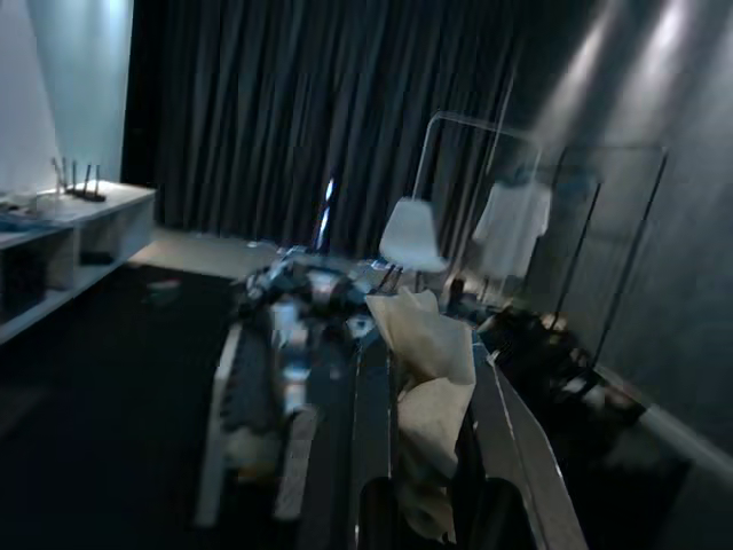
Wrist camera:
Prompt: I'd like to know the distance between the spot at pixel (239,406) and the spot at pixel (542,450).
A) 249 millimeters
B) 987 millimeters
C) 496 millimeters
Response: B)

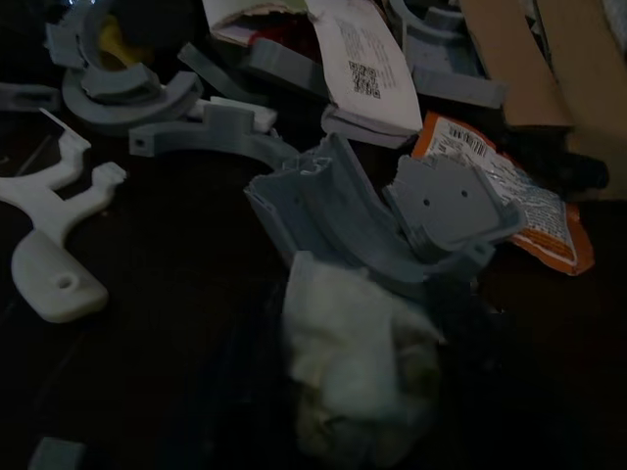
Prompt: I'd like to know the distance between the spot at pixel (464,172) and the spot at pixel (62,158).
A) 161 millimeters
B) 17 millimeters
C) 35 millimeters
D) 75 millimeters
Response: A)

